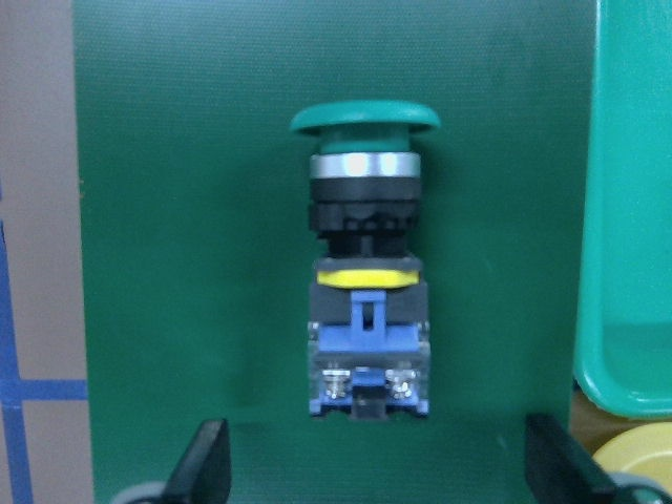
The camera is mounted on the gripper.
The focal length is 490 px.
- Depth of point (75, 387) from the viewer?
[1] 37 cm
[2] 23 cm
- 2
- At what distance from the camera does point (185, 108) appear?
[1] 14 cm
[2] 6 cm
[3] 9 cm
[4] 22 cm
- 1
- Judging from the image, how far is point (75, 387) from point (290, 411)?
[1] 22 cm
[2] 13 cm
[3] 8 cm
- 2
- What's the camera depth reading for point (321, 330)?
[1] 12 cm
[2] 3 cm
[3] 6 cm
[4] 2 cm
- 1
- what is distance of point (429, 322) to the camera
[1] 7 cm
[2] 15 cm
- 2
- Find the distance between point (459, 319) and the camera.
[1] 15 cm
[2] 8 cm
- 1
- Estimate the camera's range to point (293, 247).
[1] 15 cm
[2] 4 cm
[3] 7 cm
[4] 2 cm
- 1
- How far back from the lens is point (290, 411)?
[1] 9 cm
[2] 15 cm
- 2
